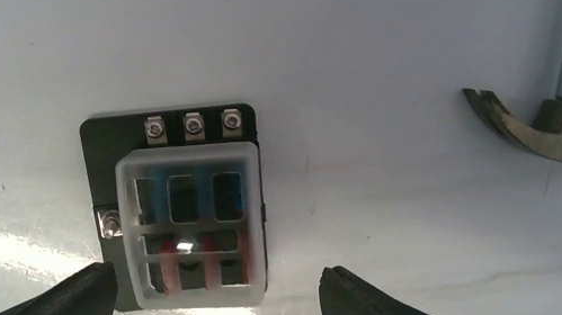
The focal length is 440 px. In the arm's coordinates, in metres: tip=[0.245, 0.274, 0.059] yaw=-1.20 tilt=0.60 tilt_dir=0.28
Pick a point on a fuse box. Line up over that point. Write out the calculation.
Fuse box: pixel (189, 218)
Going straight down, the gripper lands at: (208, 251)
Error right in the image ≈ -0.007 m
Error up in the image ≈ 0.013 m
Image right, in the arm's axes = (cos(yaw), sin(yaw)) = (cos(-1.20), sin(-1.20)) = (0.362, -0.932)
Image up, in the arm's axes = (-sin(yaw), cos(yaw)) = (0.932, 0.362)
Move = error right × image right + error up × image up = -0.007 × (0.362, -0.932) + 0.013 × (0.932, 0.362) = (0.010, 0.011) m
New position = tip + move = (0.245, 0.274) + (0.010, 0.011) = (0.255, 0.285) m
Length of the move = √(0.010² + 0.011²) = 0.015 m
Lined up before moving (within 0.02 m)? 0.015 < 0.02, so yes
